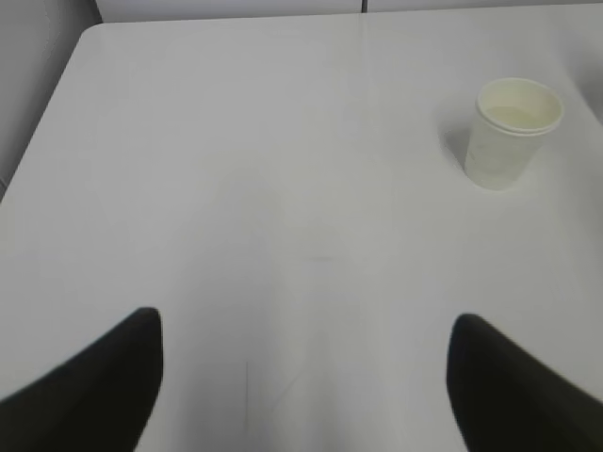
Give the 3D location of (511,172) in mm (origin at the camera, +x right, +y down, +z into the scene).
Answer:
(190, -34, 424)

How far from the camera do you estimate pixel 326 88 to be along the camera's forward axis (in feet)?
1.831

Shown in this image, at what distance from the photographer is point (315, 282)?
38.9cm

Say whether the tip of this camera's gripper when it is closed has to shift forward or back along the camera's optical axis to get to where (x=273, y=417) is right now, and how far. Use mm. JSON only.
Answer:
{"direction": "forward", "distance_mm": 201}

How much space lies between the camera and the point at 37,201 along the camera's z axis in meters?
0.457

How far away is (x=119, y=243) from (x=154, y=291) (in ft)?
0.216

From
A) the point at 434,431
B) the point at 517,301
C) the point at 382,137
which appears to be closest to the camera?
the point at 434,431

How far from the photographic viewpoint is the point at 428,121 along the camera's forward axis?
0.513m

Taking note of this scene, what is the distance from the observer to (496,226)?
16.49 inches

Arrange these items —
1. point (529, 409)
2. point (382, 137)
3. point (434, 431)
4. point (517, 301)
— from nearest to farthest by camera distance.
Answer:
point (529, 409) → point (434, 431) → point (517, 301) → point (382, 137)

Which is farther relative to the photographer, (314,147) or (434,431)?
(314,147)

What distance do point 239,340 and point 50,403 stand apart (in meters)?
0.290

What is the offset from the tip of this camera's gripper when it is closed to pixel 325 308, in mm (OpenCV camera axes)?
(17, 47, 253)

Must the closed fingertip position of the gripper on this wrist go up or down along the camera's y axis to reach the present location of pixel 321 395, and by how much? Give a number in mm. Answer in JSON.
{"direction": "down", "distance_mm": 100}

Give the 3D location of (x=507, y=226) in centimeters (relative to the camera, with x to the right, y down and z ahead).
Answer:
(18.4, 1.4, 41.8)

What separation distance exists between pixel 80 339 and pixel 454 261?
0.309 metres

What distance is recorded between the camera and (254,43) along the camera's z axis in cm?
62.7

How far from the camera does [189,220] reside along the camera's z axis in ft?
1.429

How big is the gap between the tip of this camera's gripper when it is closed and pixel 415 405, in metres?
0.240

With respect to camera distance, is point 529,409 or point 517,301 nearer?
point 529,409

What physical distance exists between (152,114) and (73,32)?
0.256 meters

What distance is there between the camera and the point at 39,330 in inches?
14.54

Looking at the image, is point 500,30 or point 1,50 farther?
point 500,30

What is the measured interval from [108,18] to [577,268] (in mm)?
691

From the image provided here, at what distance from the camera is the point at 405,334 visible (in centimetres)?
35.6

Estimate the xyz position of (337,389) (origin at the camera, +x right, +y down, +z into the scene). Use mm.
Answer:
(26, 128, 332)

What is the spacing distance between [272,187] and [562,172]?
11.16 inches
